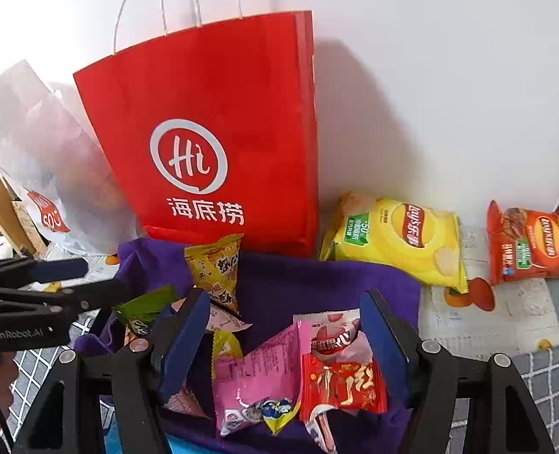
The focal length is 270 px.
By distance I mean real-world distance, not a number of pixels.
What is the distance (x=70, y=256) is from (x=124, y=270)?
19.8 cm

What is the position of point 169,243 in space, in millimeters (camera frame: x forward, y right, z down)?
(320, -141, 21)

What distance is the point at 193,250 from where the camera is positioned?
9.68 inches

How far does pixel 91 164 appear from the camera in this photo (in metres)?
0.282

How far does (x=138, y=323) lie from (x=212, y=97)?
0.219 m

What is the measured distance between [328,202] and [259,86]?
228 millimetres

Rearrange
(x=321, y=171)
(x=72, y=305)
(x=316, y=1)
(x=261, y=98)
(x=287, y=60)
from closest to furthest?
1. (x=72, y=305)
2. (x=287, y=60)
3. (x=261, y=98)
4. (x=316, y=1)
5. (x=321, y=171)

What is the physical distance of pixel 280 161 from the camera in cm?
21.2

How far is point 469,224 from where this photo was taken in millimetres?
344

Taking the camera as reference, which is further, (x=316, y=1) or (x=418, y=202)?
(x=418, y=202)

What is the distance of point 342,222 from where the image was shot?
0.305 meters

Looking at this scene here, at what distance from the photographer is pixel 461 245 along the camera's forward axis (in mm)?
324

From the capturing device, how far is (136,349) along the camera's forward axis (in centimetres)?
6.8

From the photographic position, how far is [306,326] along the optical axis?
0.675ft

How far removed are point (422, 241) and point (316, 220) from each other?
0.440ft

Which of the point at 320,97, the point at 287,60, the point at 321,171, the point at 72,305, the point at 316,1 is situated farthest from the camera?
the point at 321,171

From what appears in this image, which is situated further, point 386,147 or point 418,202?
point 418,202

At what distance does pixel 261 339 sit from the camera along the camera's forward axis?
254mm

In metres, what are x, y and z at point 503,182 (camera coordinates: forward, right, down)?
(0.285, 0.332, -0.065)

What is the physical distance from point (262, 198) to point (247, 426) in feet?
0.674

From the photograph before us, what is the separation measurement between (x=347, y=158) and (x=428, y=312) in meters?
0.213

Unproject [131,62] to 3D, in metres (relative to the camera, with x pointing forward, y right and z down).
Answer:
(0.164, -0.124, -0.137)

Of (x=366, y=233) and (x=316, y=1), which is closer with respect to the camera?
(x=316, y=1)
